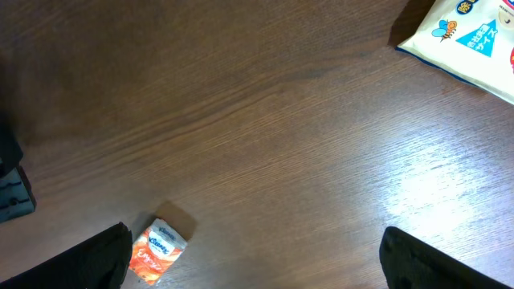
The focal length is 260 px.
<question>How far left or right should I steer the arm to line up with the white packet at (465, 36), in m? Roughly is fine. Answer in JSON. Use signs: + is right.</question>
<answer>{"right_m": 0.19}</answer>
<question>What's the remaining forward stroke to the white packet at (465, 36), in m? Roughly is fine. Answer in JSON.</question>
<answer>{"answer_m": 0.19}</answer>
